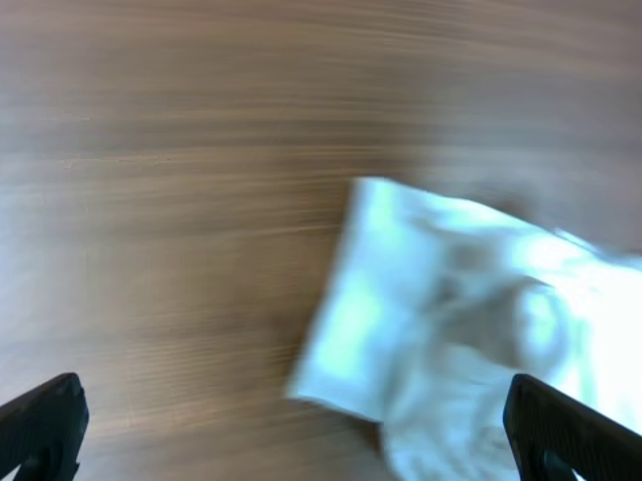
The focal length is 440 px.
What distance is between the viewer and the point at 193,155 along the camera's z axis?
0.214 meters

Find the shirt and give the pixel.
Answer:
[499, 321]

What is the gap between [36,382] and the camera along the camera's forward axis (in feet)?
0.636

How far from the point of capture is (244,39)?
219mm

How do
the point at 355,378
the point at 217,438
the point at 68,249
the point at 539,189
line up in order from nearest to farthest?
the point at 68,249 → the point at 217,438 → the point at 355,378 → the point at 539,189

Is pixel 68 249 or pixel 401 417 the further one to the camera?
pixel 401 417

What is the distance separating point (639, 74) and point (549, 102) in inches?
3.51

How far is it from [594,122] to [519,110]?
0.067 m

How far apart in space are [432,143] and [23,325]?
0.775ft

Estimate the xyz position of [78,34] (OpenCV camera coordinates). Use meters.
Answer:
(-0.111, -0.095, 0.192)

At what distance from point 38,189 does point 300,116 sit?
0.132 meters

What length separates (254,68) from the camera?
22.2 centimetres

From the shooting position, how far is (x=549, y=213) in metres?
0.300

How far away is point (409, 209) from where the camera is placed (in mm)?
257

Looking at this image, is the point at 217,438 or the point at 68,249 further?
the point at 217,438

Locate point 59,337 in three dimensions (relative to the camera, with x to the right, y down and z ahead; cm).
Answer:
(-12.3, 4.5, 19.6)

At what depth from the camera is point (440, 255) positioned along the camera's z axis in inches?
10.02

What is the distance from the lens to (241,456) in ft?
0.760
